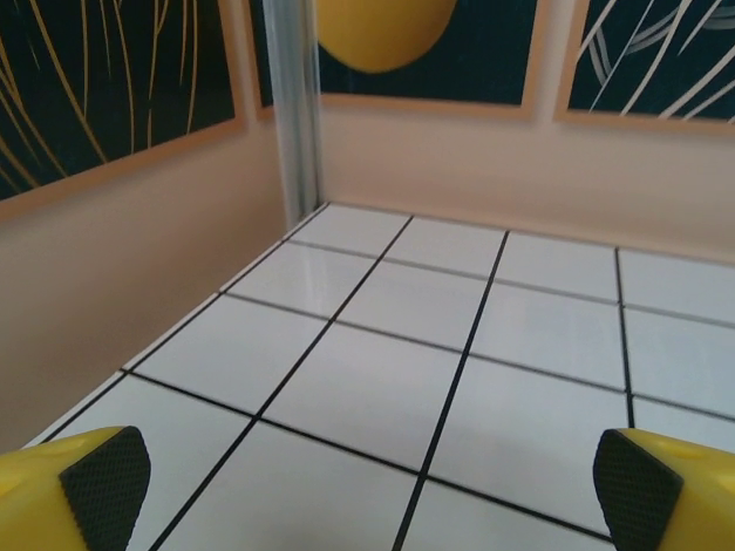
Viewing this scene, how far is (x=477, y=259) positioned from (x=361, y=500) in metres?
0.257

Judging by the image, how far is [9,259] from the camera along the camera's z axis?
0.266 m

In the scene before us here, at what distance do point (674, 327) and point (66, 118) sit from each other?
0.438 meters

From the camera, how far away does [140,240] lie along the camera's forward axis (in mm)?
350

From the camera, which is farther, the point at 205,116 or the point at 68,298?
the point at 205,116

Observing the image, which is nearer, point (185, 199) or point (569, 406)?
point (569, 406)

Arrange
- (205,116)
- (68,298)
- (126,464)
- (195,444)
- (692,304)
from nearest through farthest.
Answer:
(126,464) < (195,444) < (68,298) < (692,304) < (205,116)

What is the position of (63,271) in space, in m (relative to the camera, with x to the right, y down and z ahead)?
(-0.197, -0.003, 0.296)

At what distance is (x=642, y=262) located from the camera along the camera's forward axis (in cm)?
41.5

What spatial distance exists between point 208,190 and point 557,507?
35.7 cm

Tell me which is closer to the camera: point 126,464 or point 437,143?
point 126,464

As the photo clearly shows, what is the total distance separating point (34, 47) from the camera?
0.265m

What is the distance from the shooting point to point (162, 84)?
0.355 m

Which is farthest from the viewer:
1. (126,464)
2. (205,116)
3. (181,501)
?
(205,116)

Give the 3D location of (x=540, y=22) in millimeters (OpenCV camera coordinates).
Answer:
(151, -220, 404)

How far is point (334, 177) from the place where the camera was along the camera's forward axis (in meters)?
0.551

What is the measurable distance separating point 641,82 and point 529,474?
34.6 cm

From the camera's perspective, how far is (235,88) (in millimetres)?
433

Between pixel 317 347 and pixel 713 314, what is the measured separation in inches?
11.69

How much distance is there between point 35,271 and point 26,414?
0.296 feet

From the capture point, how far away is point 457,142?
480mm

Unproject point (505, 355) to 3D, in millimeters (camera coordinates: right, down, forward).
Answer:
(93, 54, 312)

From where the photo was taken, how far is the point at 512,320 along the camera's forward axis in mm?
345
